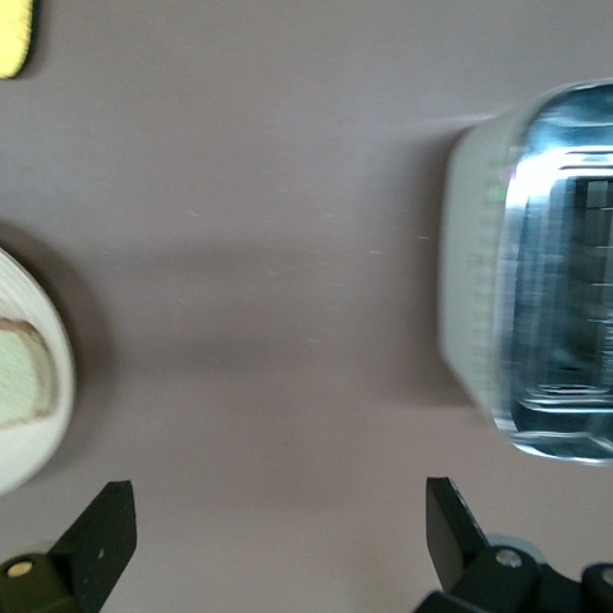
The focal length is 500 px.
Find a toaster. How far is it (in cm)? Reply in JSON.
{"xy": [591, 268], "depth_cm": 31.9}
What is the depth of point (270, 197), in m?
0.475
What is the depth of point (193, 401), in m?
0.523
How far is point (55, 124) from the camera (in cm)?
46.0
